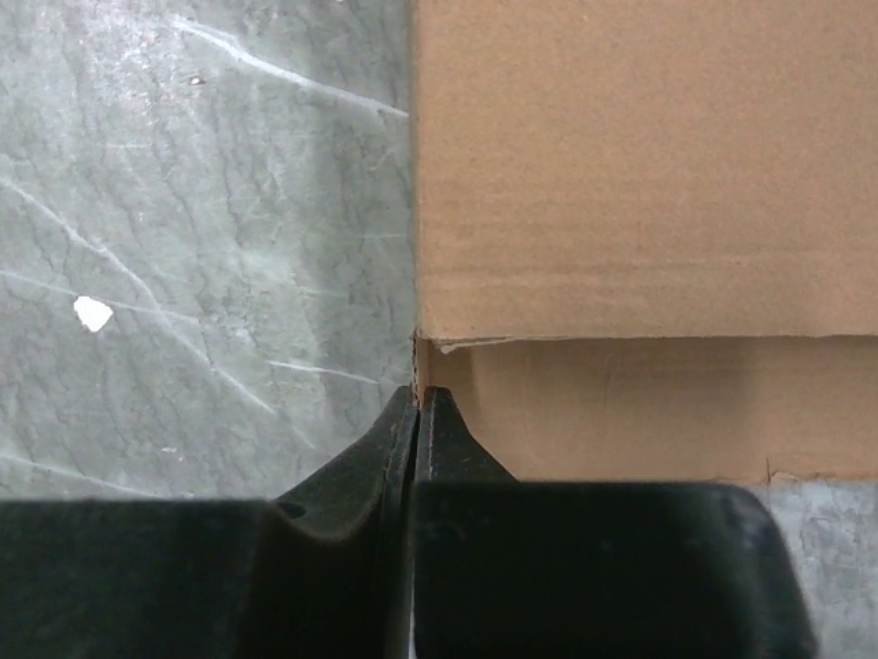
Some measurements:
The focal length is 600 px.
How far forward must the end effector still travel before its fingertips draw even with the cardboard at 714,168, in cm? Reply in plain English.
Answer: Looking down the gripper's axis, the fingertips are behind the cardboard at 714,168 by 1.0cm.
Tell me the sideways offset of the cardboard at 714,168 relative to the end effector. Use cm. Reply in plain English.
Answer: The sideways correction needed to align the end effector with the cardboard at 714,168 is 5.4cm to the right.
